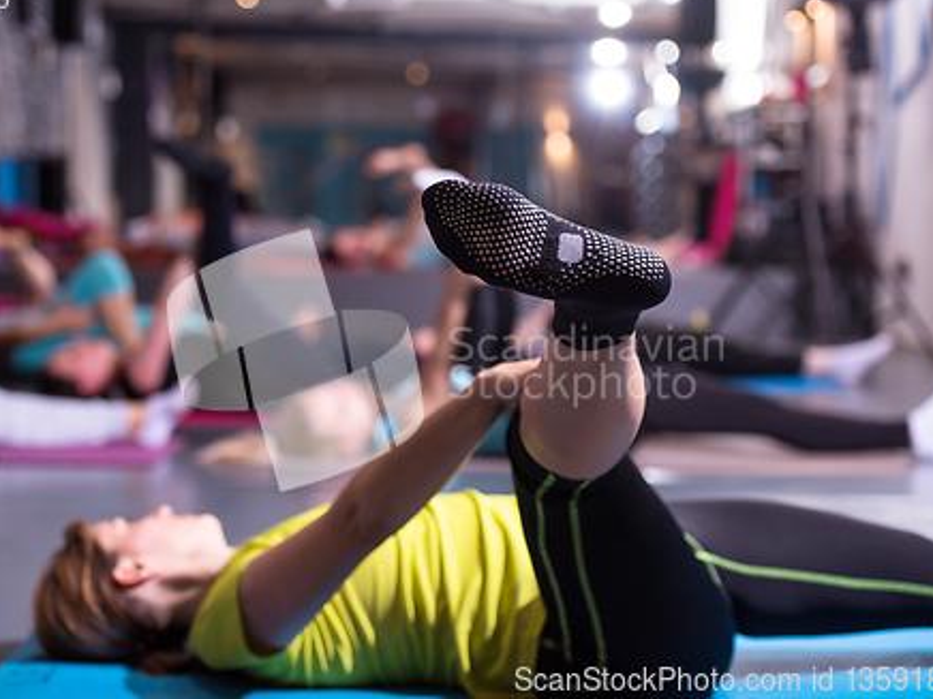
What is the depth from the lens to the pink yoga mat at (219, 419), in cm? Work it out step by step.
Edge pixels: (182, 418), (258, 419)
Physical span across the view ≈ 25.6 cm
Span in pixels = √((258 − 182)² + (419 − 418)²) = 76 px
Focal length ≈ 880 px
Depth = focal length × physical span ÷ span in pixels = 880 × 25.6 ÷ 76 = 296.4 cm
